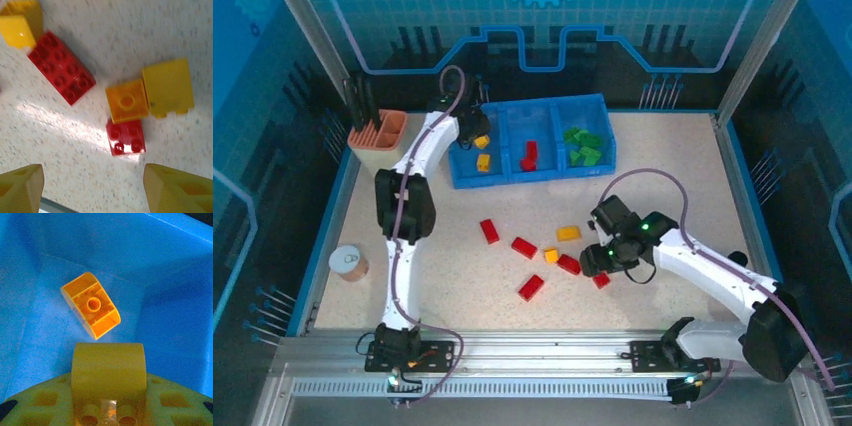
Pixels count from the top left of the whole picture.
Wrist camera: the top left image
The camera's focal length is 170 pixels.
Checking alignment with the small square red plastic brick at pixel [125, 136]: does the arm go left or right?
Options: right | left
right

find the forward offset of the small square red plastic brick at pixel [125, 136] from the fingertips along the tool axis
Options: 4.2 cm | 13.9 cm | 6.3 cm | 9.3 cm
6.3 cm

